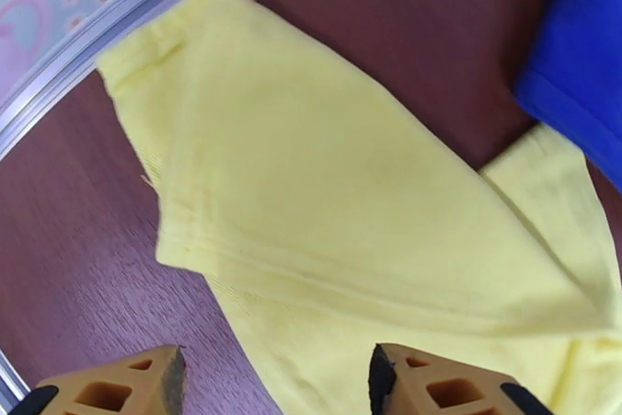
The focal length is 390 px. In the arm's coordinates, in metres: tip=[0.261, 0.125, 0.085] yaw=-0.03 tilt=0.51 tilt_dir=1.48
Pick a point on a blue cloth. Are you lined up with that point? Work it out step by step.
Blue cloth: pixel (593, 81)
Going straight down, the gripper lands at: (281, 281)
Gap right in the image ≈ 0.145 m
Gap up in the image ≈ 0.091 m
Image right, in the arm's axes = (cos(yaw), sin(yaw)) = (cos(-0.03), sin(-0.03)) = (1.000, -0.030)
Image up, in the arm's axes = (-sin(yaw), cos(yaw)) = (0.030, 1.000)
Move = gap right * image right + gap up * image up = 0.145 * (1.000, -0.030) + 0.091 * (0.030, 1.000) = (0.148, 0.087) m
Goal = tip + move = (0.261, 0.125) + (0.148, 0.087) = (0.409, 0.212) m
Length of the move = sqrt(0.148^2 + 0.087^2) = 0.172 m
Lined up (within 0.02 m)? 0.172 >= 0.02, so no
